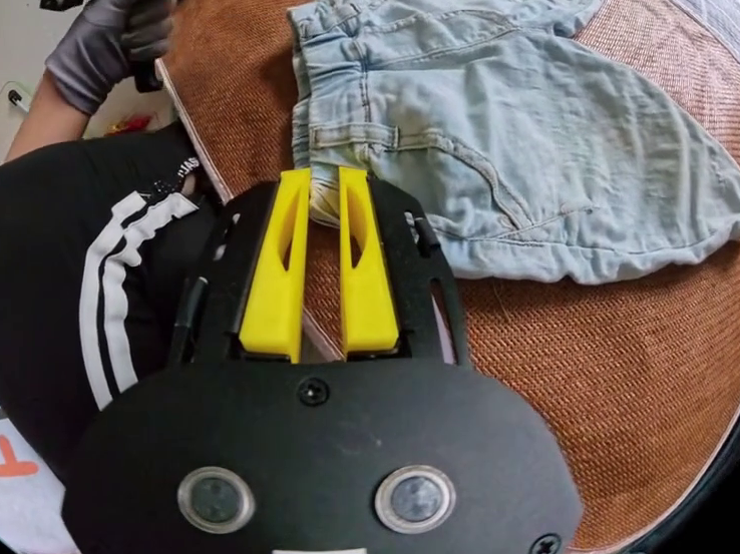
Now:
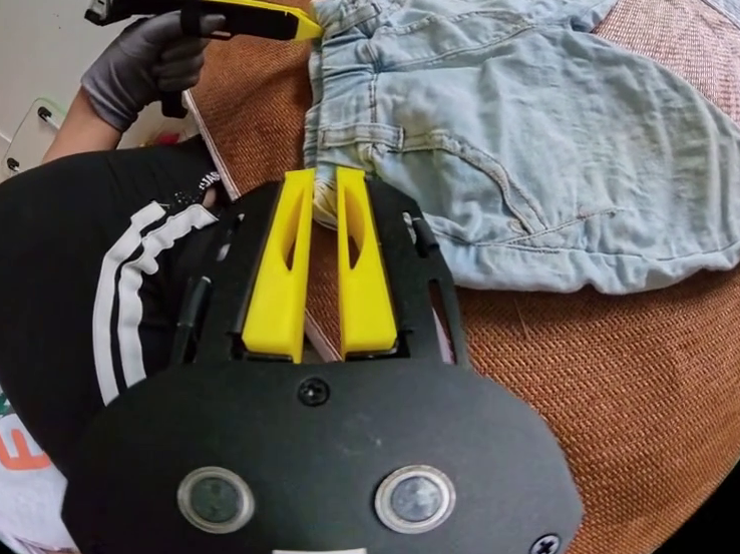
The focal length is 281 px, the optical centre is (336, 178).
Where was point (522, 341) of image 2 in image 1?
[503, 323]
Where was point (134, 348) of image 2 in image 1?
[122, 343]
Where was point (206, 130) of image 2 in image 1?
[187, 117]
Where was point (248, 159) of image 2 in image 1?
[232, 147]
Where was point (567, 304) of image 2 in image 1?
[543, 290]
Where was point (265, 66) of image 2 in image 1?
[249, 51]
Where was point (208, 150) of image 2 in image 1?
[189, 139]
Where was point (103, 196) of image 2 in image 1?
[84, 186]
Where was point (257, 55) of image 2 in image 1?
[240, 39]
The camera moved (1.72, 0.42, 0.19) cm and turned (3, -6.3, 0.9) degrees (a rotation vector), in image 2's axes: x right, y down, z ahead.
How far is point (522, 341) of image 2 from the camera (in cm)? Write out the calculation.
Same point in image 1: (503, 323)
Lens distortion: too large to triangulate
Depth by eye ~ 16.1 cm
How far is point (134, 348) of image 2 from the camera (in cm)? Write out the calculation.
Same point in image 1: (122, 343)
Lens distortion: too large to triangulate
Depth by eye ~ 17.5 cm
